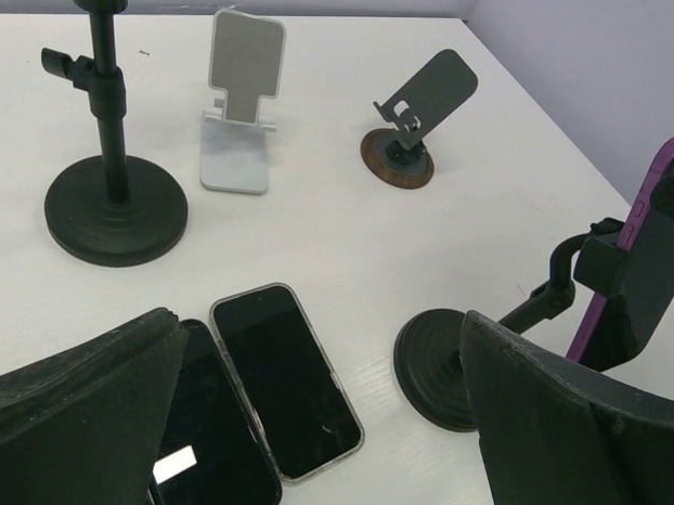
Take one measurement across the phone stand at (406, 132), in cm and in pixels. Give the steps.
Real span ≈ 14.9 cm
Edge pixels: (383, 180), (447, 50)
Span in the image = √((447 - 383)² + (180 - 50)²) = 145 px
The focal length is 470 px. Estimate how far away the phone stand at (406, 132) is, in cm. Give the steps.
Distance from the camera = focal length · real span / span in the image = 470 · 14.9 / 145 = 48.3 cm
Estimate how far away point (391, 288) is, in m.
0.46
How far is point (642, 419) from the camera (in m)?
0.06
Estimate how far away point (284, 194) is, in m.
0.48
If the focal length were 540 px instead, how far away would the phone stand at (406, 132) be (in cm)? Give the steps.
Distance from the camera = focal length · real span / span in the image = 540 · 14.9 / 145 = 55.5 cm
